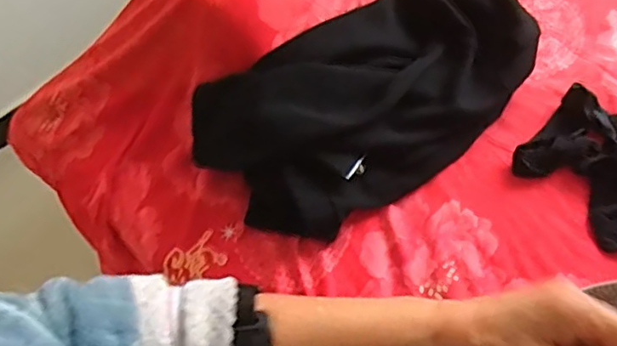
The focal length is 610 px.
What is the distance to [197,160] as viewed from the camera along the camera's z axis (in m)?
1.100

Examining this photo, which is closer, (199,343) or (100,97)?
(199,343)

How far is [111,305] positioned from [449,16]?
91.1 cm

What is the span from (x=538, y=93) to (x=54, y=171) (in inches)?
36.68

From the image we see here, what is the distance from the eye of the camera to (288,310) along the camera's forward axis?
343 millimetres

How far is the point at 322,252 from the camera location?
1009mm

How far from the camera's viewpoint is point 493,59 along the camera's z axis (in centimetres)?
104.7

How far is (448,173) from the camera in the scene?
1.054 m

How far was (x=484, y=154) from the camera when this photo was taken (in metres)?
1.062

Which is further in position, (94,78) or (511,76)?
(94,78)

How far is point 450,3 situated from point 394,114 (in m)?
0.253

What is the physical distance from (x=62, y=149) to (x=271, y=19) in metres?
0.488

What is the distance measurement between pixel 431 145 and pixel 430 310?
721 millimetres

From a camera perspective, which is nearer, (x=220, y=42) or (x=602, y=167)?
(x=602, y=167)

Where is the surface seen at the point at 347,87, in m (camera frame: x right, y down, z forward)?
(0.065, -0.140, 0.978)

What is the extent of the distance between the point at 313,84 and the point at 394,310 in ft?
2.191

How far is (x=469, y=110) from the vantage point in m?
1.037

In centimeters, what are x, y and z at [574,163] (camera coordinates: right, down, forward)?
(45.0, -1.6, 99.2)

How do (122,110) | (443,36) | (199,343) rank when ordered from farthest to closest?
(122,110)
(443,36)
(199,343)

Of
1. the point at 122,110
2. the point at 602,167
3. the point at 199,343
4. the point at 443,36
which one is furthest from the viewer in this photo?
the point at 122,110

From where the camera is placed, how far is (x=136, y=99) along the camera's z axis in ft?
3.847

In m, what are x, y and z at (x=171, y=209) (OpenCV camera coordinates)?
(-0.237, 0.062, 1.112)

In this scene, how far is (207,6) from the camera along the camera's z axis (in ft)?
3.495
